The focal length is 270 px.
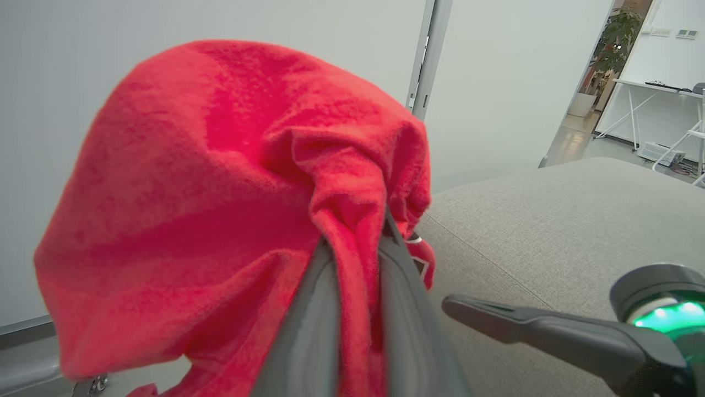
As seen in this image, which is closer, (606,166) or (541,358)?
(541,358)

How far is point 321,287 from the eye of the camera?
2.67 inches

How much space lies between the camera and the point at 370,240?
0.08 meters

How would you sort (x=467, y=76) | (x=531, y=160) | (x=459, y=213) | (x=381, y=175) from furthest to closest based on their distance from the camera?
1. (x=531, y=160)
2. (x=467, y=76)
3. (x=459, y=213)
4. (x=381, y=175)

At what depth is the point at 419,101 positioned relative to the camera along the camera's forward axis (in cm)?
76.0

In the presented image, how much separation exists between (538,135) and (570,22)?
465 millimetres

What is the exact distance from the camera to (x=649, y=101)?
321.3 cm

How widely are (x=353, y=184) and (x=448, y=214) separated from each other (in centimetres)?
46.7

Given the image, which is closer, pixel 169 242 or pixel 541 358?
pixel 169 242

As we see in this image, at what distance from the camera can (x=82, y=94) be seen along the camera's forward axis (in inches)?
14.80

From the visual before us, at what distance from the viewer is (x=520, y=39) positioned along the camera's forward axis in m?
0.86

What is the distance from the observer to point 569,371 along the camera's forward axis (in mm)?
310

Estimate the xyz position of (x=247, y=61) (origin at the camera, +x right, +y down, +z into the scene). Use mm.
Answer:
(-42, -50, 105)

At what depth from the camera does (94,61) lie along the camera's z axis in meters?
0.37

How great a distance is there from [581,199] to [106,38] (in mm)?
903

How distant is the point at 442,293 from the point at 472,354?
0.10m

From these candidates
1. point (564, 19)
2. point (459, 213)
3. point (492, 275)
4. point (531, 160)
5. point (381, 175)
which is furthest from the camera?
point (531, 160)

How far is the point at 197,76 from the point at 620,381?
0.652 ft

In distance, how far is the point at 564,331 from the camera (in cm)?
10.2

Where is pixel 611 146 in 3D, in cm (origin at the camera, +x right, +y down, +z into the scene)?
(360.5, -56.9, 364.7)

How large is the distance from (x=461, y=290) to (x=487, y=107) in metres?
0.73

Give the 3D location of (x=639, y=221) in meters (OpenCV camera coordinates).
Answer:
(0.570, 0.069, 0.511)

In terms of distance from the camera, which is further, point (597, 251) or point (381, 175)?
point (597, 251)
